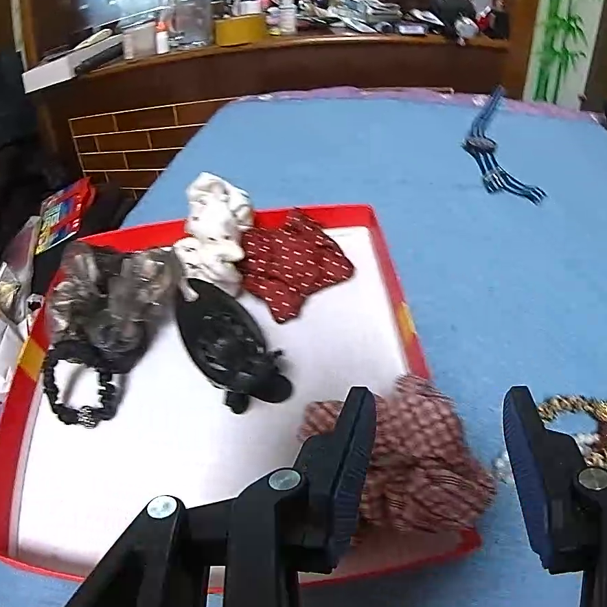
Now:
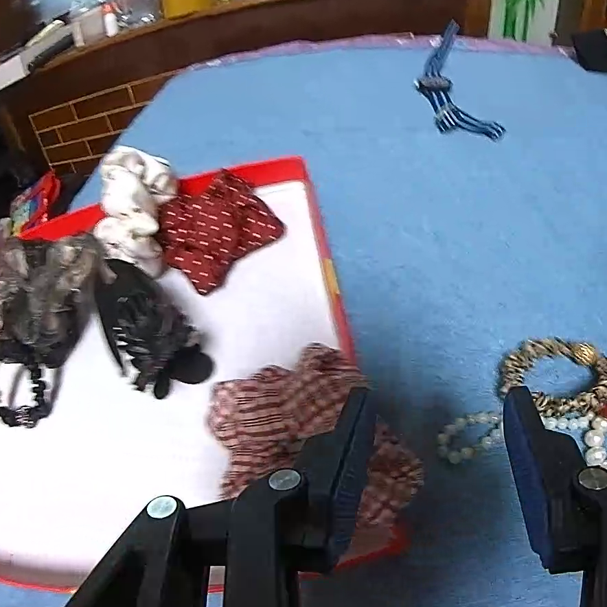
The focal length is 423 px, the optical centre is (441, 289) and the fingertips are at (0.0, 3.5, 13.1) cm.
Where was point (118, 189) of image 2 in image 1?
[209, 215]
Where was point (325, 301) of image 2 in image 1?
[396, 341]
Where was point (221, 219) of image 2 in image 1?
[304, 255]
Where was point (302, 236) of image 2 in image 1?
[370, 279]
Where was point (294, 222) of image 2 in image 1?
[362, 264]
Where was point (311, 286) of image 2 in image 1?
[381, 325]
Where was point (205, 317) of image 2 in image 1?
[284, 344]
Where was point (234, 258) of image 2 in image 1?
[310, 292]
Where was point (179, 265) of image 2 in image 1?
[261, 293]
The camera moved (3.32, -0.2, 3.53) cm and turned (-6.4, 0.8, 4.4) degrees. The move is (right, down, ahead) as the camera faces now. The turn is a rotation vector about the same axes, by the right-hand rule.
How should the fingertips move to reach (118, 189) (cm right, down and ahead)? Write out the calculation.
In image 1: (209, 215)
Lens distortion: too large to triangulate
Estimated depth ≈ 17.7 cm
Right of the camera ≈ -17.7 cm
Down from the camera ≈ -5.5 cm
From the fingertips = (right, down, depth) - fingertips = (-17.7, -5.5, 17.7) - (0.0, 3.5, 13.1) = (-17.7, -9.0, 4.6) cm
If I closed now, would that point be between the fingertips? no
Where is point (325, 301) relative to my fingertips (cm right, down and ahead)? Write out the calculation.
In image 1: (396, 341)
Lens distortion: small
With the camera's turn undone = (396, 341) rotated by (6.4, -0.8, -4.4) degrees = (393, 297)
Parallax in x = 393 - 325 = 68 px
Pixels from centre = 393 - 441 = -48 px
Depth = (focal length · move right - pixels from centre · move ahead) / parallax = (423 · 3.32 - (-48) · 3.53) / 68 = (1404.36 - (-169.44)) / 68 = 1573.8 / 68 = 23.1 cm
Right of the camera ≈ -6.5 cm
Down from the camera ≈ 0.7 cm
From the fingertips = (right, down, depth) - fingertips = (-6.5, 0.7, 23.1) - (0.0, 3.5, 13.1) = (-6.5, -2.8, 10.0) cm
If I closed now, would that point be between the fingertips? no
